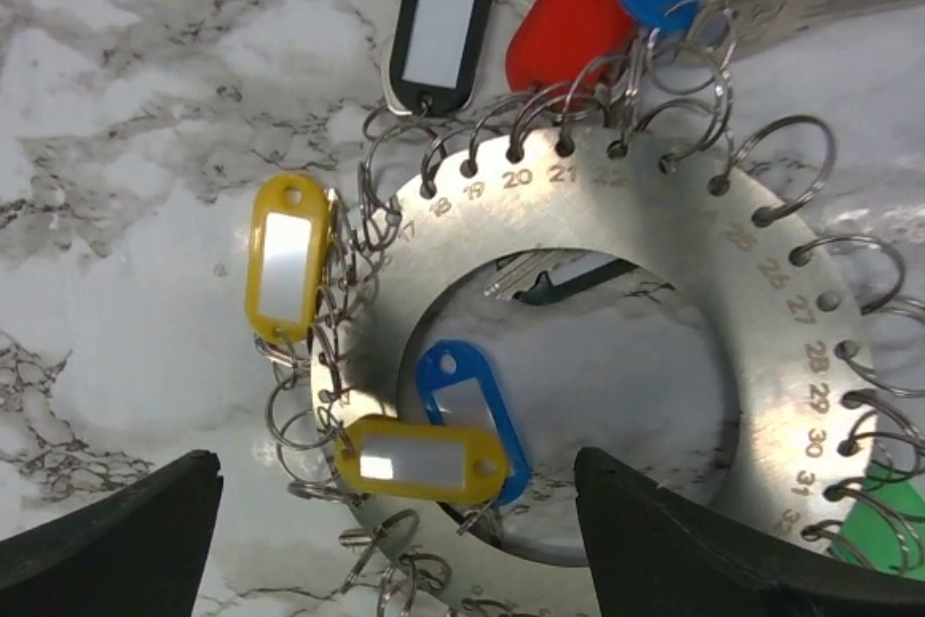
For a two-finger grasp, how wide is the yellow tag located at (452, 464)? (Unit: mm) No need to be exact. Number only.
Answer: 21
Please identify which of the red tag located at (568, 29) and the yellow tag located at (452, 464) is nearest the camera.
Answer: red tag
What's the spatial distance between the red tag located at (568, 29) and the blue tag located at (455, 380)? (Unit: mm) No need to be exact. Number only.
Answer: 89
What's the depth to the blue tag located at (455, 380)? (Unit: mm) No need to be exact. Number only.
Answer: 174
Tell me the distance between the camera and the round metal plate. (Unit: mm) No need to be exact. Number only.
Answer: 142
wondering how long the yellow tag located at (452, 464) is
(Unit: mm) No need to be exact. Number only.
Answer: 49
